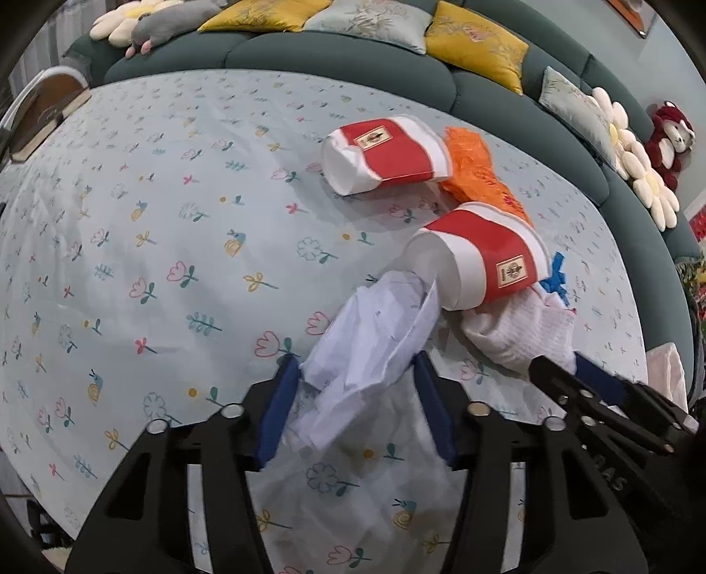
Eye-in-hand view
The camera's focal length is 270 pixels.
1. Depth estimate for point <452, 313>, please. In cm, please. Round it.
It's roughly 17 centimeters from the lens.
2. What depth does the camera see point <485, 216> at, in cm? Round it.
Its depth is about 17 centimeters.
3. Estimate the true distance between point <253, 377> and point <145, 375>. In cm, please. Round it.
The distance is about 7 centimeters.
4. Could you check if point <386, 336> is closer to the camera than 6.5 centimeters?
No
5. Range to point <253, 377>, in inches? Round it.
Close to 5 inches.
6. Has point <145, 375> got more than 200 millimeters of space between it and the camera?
No
